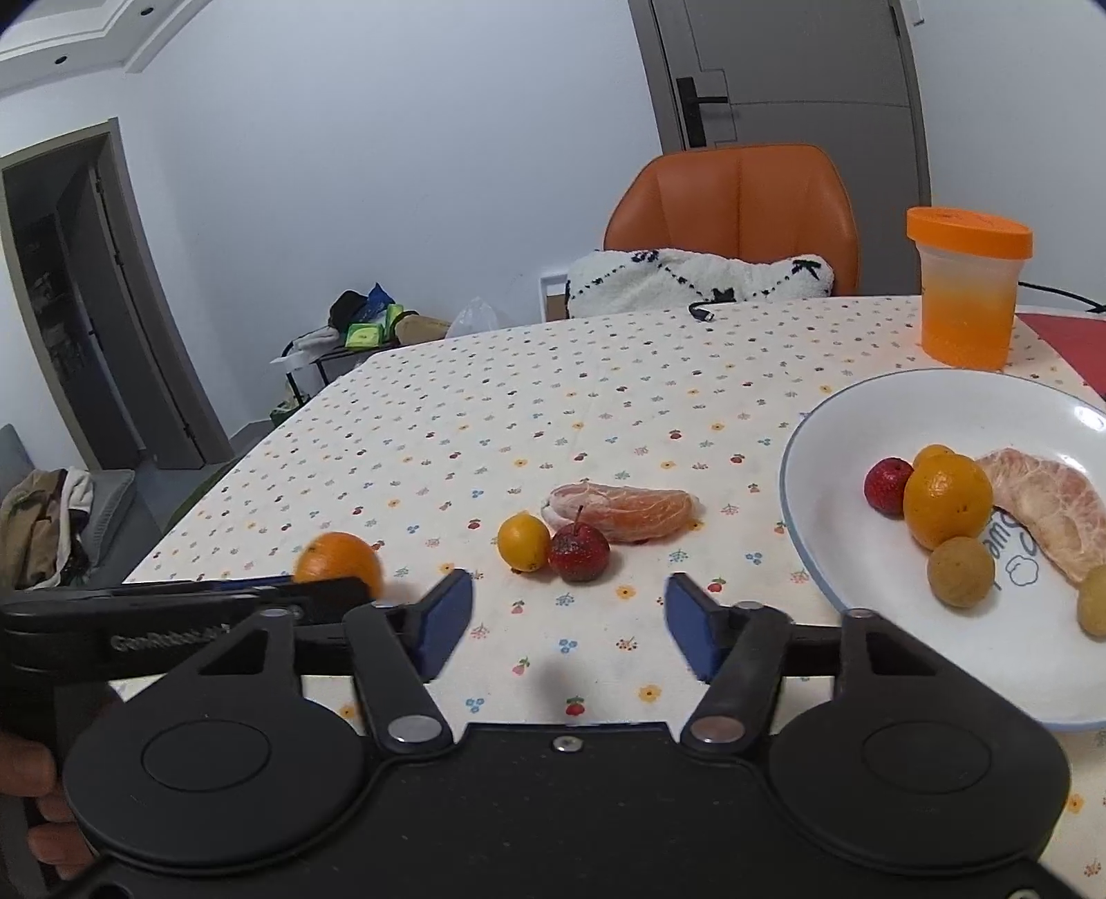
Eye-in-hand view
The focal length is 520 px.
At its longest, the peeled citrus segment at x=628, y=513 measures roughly 0.069 metres.
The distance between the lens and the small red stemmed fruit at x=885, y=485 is 0.188 metres.
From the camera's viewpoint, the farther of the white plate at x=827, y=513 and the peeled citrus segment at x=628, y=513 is the peeled citrus segment.
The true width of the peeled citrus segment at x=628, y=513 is 0.024 metres.
